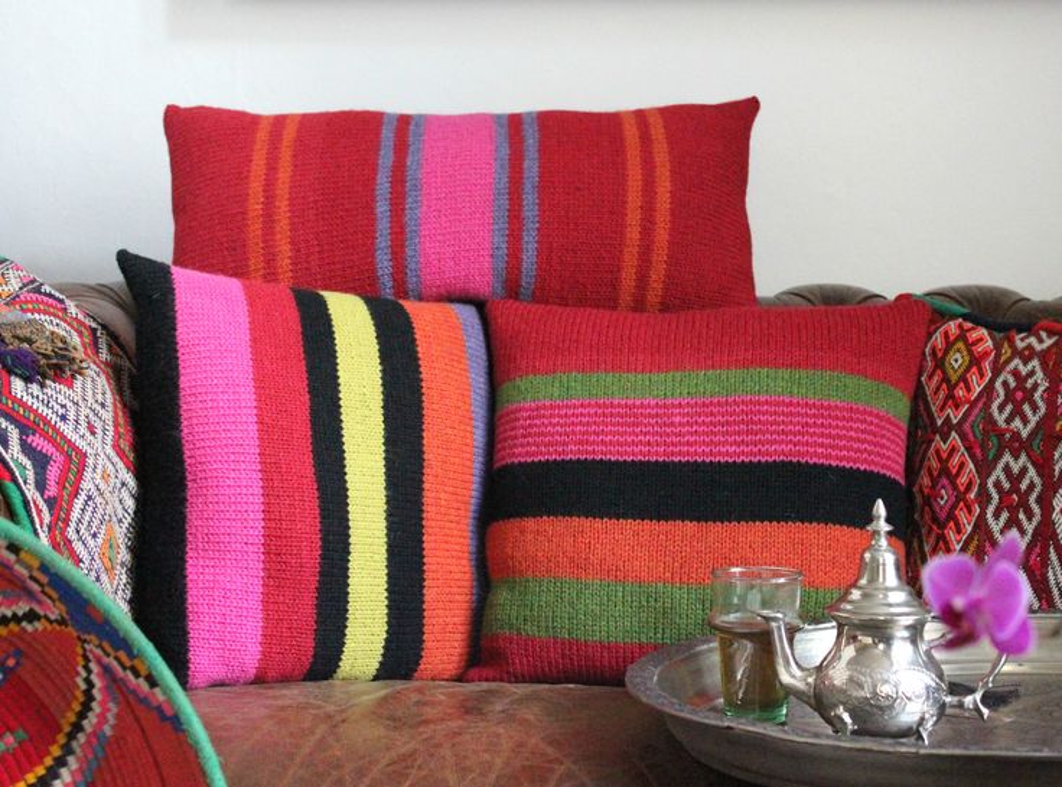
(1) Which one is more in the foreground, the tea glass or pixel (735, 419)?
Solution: The tea glass
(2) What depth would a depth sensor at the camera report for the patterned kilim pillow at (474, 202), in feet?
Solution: About 6.1 ft
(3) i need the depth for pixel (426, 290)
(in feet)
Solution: About 6.1 ft
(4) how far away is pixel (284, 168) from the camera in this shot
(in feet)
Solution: About 6.1 ft
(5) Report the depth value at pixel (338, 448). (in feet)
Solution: About 5.5 ft
